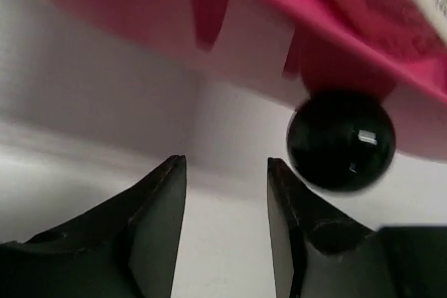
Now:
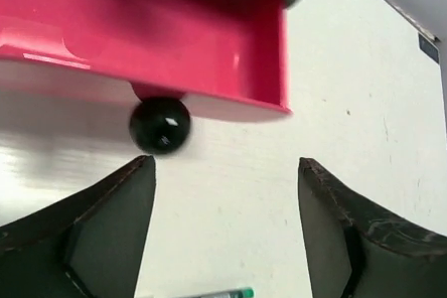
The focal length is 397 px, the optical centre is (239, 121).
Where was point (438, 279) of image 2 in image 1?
on the gripper
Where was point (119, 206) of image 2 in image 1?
on the gripper
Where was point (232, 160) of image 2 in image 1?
hidden
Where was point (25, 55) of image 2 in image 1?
moved
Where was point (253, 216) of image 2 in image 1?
hidden
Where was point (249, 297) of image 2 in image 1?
out of view
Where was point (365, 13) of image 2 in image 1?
out of view
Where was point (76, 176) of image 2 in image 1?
hidden
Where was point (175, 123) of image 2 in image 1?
moved
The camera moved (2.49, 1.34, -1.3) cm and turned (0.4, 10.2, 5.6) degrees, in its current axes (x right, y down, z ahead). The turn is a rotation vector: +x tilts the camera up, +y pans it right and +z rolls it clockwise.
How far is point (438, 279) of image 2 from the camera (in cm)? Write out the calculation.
Same point in image 1: it moves with the camera, so can't triangulate
Depth by eye ≈ 4.7 cm
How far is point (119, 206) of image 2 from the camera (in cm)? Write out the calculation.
Same point in image 1: it moves with the camera, so can't triangulate
Depth by eye ≈ 10.7 cm
